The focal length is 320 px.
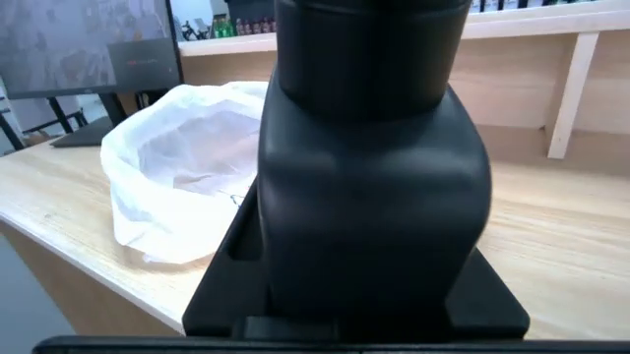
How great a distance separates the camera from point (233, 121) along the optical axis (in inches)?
21.53

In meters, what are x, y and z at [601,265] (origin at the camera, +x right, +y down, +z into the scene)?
(0.249, 0.077, 0.279)

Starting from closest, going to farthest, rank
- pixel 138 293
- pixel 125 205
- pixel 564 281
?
pixel 564 281, pixel 138 293, pixel 125 205

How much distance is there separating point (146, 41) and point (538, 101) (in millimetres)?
764

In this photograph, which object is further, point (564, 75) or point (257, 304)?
point (564, 75)

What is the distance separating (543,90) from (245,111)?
1.530 feet

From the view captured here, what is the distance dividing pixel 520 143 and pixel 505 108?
0.251ft

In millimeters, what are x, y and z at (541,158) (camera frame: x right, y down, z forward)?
(313, -26, 441)

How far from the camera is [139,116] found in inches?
17.29

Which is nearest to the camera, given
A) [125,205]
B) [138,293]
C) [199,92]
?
[138,293]

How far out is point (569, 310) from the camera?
25.0 centimetres

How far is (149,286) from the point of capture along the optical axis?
13.13 inches

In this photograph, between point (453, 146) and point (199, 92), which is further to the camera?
point (199, 92)

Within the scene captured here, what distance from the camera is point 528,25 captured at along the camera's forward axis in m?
0.38

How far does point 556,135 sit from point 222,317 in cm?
50.2

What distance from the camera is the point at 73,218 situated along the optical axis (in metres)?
0.47

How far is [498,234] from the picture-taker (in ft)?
1.09

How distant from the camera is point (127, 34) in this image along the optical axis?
70.3cm

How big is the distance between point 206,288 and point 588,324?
0.29m

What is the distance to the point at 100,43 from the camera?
721 mm

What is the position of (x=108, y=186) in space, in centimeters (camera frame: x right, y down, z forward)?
(-35.4, 1.6, 55.6)

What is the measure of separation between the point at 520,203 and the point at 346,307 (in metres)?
0.38

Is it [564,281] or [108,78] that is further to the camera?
[108,78]
